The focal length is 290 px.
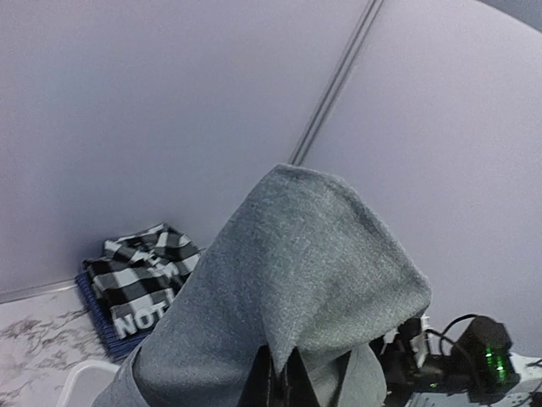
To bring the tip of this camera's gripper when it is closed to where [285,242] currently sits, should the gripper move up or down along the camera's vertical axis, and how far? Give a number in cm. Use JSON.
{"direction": "up", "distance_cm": 4.2}

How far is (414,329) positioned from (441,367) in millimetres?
84

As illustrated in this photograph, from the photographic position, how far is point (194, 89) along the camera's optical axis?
490 millimetres

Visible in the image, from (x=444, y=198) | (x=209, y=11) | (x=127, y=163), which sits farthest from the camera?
(x=444, y=198)

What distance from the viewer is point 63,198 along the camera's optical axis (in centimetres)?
42.3

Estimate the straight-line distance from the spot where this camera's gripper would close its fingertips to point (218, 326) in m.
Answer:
0.026

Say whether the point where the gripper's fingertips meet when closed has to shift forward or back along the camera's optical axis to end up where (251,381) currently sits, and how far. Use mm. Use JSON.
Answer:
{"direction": "back", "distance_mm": 24}

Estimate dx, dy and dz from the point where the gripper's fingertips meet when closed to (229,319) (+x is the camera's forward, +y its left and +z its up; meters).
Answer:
(0.005, 0.018, 0.013)

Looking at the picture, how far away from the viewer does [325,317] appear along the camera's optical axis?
89mm

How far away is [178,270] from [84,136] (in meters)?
0.322

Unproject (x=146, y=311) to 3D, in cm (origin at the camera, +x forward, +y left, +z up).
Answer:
(45.3, 23.3, -18.3)

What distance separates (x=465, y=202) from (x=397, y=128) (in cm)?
24.4

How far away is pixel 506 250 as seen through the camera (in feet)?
1.640

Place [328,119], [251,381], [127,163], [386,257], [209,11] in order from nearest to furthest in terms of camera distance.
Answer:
1. [251,381]
2. [386,257]
3. [209,11]
4. [127,163]
5. [328,119]

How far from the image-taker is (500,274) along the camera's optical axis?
0.509 m

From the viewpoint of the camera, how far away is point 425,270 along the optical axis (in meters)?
0.637

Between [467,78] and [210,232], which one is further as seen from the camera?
[210,232]

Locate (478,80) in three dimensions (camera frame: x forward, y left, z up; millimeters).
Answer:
(494, -462, 292)

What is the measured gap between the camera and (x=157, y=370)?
0.102m

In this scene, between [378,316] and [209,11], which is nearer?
[378,316]

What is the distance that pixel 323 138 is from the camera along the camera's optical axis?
79.3 cm

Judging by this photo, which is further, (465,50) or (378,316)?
(465,50)

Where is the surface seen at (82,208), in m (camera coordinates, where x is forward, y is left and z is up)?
(0.465, 0.374, 0.002)

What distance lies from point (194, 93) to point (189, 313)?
1.583 feet

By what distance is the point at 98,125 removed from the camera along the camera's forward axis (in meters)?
0.402

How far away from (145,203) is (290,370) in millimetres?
580

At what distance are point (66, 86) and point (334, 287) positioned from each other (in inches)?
18.07
